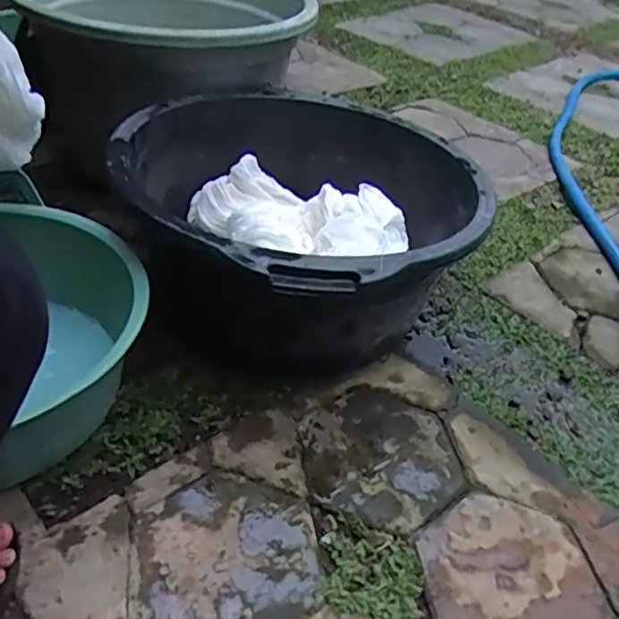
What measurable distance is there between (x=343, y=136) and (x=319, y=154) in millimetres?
51

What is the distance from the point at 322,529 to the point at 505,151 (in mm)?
1013

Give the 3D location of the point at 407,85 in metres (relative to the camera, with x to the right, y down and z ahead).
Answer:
(0.252, -0.576, 1.646)

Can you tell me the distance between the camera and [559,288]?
104.7cm

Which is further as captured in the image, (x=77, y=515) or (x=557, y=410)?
(x=557, y=410)

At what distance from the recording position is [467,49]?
1866 mm

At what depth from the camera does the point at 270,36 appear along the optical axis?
3.360ft

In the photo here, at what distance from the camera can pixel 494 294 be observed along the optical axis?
1.037 m

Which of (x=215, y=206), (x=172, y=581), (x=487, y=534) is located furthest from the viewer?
(x=215, y=206)

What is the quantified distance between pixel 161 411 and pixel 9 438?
22.1cm

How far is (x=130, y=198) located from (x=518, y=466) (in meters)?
0.564

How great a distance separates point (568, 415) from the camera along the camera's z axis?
0.869 metres

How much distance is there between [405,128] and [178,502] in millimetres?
672

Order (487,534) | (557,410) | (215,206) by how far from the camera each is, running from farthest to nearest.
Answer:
(215,206)
(557,410)
(487,534)

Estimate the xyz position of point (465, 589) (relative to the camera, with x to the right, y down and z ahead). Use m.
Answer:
(0.161, 0.290, 0.661)

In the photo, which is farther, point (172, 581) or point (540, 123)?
point (540, 123)

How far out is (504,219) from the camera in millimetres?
1201

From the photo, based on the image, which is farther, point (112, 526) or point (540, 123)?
point (540, 123)

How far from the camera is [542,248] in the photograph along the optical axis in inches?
44.93

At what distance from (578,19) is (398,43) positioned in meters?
0.789

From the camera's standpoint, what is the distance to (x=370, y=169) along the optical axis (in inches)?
43.24

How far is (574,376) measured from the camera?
92.5cm

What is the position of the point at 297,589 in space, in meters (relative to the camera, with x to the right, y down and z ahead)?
(-0.012, 0.281, 0.642)
